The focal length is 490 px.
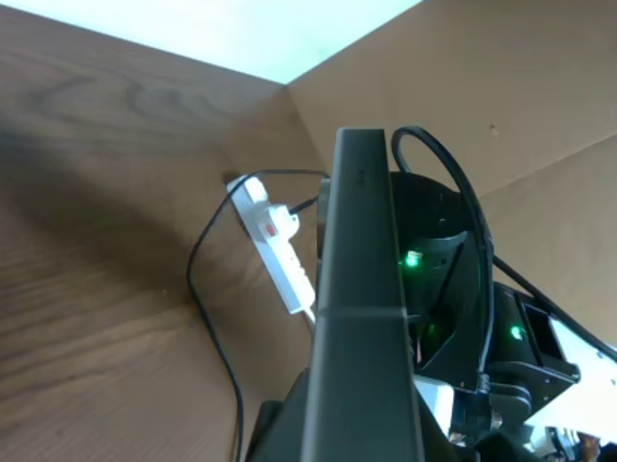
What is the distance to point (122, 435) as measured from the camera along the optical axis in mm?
406

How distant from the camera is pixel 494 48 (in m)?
0.89

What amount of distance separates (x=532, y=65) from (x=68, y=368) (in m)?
0.87

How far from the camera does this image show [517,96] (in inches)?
34.93

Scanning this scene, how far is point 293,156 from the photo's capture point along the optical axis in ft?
3.16

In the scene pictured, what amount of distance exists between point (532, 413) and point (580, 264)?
0.75 meters

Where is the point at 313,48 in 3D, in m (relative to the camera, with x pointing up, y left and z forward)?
(0.358, -0.011, 0.955)

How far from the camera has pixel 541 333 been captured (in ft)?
0.95

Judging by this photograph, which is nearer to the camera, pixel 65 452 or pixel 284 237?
pixel 65 452

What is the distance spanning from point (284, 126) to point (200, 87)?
9.97 inches

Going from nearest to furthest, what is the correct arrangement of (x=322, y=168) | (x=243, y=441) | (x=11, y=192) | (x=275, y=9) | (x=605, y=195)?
(x=11, y=192), (x=243, y=441), (x=275, y=9), (x=605, y=195), (x=322, y=168)

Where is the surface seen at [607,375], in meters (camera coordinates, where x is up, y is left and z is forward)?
(-0.091, -0.188, 0.286)

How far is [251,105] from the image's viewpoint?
0.89 metres

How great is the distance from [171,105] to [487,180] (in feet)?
1.98

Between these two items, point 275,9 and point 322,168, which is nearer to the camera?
point 275,9

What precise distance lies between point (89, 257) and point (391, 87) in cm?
71.3

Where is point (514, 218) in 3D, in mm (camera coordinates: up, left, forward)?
(26, -411, 932)

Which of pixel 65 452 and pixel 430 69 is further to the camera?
pixel 430 69

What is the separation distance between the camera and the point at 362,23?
36.70 inches

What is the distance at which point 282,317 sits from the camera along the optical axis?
683 millimetres

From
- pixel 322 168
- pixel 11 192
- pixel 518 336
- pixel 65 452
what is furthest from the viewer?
pixel 322 168

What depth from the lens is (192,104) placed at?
72.0 cm

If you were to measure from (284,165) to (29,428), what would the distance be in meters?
0.62
